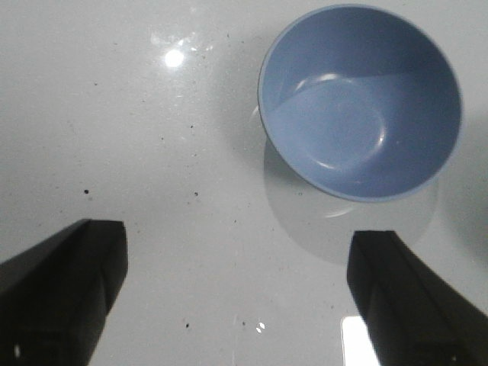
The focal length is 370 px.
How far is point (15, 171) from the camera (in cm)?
27.0
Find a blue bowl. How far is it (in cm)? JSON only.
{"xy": [358, 91], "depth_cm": 29.6}
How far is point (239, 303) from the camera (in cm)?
26.0
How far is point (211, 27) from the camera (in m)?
0.309
